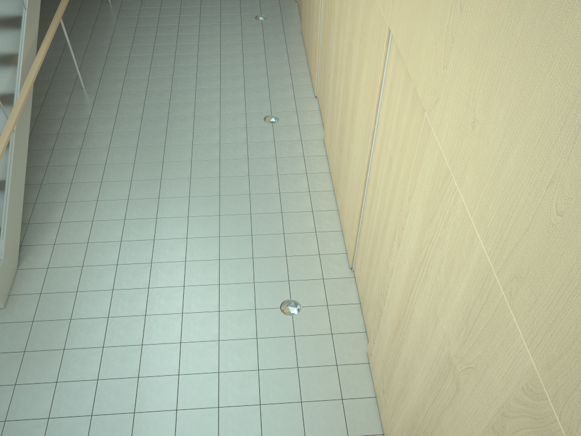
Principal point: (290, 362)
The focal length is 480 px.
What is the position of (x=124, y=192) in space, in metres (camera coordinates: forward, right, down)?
(5.19, -1.79, -1.83)

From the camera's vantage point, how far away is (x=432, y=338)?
2.45 m

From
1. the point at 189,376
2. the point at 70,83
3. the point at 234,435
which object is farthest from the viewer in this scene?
the point at 70,83

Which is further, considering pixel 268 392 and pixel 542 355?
pixel 268 392

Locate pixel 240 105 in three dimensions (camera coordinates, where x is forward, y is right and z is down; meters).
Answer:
(6.18, -0.64, -3.29)

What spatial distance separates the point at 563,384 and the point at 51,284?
4345 mm

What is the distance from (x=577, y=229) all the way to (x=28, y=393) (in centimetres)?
383

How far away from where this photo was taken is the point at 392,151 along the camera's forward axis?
120 inches

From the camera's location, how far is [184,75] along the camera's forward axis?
660 cm

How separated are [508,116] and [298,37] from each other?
6995 millimetres

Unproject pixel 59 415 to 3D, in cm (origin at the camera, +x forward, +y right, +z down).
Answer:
(369, -177, 41)

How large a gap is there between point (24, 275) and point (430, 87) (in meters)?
3.89

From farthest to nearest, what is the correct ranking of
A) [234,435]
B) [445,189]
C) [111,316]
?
[111,316], [234,435], [445,189]

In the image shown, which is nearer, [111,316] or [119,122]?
[111,316]

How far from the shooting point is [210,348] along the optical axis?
4052 millimetres

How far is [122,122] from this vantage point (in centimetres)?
594

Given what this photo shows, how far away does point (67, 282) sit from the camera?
446 centimetres

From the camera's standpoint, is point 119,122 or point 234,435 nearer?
point 234,435

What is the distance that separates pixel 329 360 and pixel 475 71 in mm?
2465

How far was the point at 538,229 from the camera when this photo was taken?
1.47 meters

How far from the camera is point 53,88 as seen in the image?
20.9 feet

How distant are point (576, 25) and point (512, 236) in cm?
58

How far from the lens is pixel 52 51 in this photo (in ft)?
22.8
